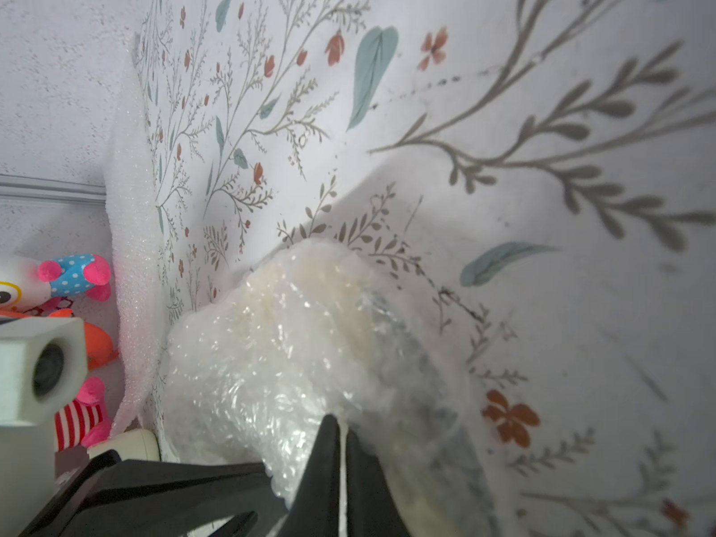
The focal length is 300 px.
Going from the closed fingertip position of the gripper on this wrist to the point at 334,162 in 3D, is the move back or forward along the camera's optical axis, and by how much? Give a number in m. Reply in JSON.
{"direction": "forward", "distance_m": 0.032}

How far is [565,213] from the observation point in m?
0.073

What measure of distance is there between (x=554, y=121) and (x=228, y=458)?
170mm

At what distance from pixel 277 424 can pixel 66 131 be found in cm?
68.6

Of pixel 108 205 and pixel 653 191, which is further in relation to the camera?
pixel 108 205

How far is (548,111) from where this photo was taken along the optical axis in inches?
2.92

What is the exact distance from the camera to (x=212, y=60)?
0.708 ft

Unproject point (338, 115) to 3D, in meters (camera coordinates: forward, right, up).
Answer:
(0.125, -0.008, 0.060)

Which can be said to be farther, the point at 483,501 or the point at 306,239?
the point at 306,239

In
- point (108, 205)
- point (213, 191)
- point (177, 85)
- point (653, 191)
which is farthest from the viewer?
point (108, 205)

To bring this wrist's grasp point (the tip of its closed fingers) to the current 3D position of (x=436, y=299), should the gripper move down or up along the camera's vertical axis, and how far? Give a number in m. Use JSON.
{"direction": "up", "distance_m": 0.040}

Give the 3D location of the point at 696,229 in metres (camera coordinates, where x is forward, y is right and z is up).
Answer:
(0.059, 0.063, 0.007)

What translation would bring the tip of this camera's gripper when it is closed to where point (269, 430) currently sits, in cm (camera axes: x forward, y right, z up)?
(2.8, -3.3, -1.4)

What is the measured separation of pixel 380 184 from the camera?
0.364ft

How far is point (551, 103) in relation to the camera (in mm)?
74

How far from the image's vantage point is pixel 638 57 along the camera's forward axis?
6.3 centimetres

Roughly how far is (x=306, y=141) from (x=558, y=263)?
113mm

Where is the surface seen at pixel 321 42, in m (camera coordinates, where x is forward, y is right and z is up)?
(0.130, -0.016, 0.093)

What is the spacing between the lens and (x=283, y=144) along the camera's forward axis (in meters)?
0.155

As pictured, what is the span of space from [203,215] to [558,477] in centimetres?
25.9

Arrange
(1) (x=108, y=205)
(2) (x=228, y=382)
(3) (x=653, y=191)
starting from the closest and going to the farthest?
(3) (x=653, y=191)
(2) (x=228, y=382)
(1) (x=108, y=205)

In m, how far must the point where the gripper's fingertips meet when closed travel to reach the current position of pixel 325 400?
0.016

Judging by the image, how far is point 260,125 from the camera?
17.0 cm

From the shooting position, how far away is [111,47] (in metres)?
0.415

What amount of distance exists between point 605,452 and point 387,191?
8.7 cm

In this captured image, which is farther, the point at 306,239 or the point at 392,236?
the point at 306,239

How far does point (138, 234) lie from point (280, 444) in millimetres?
396
